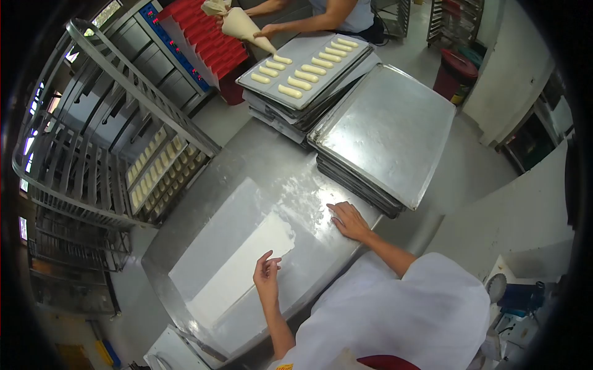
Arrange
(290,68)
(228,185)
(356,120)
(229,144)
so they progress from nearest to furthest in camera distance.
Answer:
1. (356,120)
2. (290,68)
3. (228,185)
4. (229,144)

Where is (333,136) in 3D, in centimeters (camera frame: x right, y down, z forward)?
(11.8, -12.6, 51.1)

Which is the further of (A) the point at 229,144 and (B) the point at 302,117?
(A) the point at 229,144

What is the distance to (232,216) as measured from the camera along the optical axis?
26.73 inches

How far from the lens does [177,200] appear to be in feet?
2.564

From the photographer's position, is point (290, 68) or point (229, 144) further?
point (229, 144)

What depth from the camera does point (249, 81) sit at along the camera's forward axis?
607 millimetres

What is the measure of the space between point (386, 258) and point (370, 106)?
0.445m

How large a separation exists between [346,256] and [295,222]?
0.667 ft

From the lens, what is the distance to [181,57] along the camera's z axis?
1.409 meters

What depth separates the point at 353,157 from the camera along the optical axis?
1.571 ft

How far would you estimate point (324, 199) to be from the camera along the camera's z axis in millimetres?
630

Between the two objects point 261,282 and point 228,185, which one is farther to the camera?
point 228,185

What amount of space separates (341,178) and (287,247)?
0.931 ft

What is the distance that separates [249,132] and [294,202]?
0.388 m

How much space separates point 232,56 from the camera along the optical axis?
1.369 metres

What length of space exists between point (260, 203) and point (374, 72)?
64.6 centimetres

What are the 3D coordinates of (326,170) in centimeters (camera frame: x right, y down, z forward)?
(11.9, -4.0, 62.5)

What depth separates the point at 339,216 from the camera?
54.9 centimetres

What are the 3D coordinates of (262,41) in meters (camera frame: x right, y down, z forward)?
(-0.111, -0.556, 0.588)

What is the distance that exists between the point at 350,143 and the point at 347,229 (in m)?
0.252

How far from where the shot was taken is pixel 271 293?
1.272 feet

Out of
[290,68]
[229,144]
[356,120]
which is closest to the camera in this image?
[356,120]
